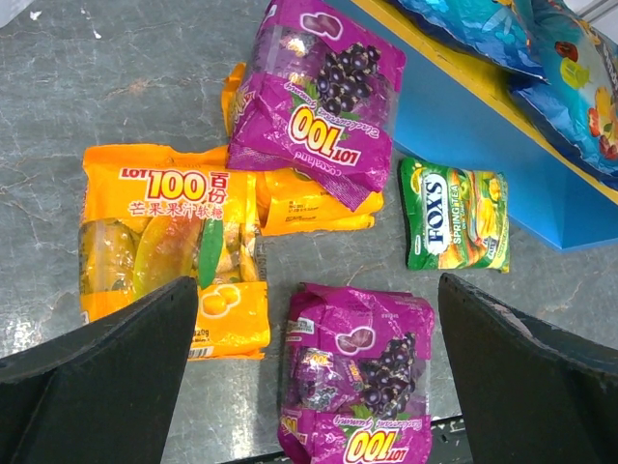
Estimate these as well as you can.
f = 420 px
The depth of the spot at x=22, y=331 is 309 millimeters.
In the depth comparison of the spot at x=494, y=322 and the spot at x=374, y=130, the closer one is the spot at x=494, y=322.
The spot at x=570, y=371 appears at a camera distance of 69 millimeters.
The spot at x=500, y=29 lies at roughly 351 millimeters from the camera.
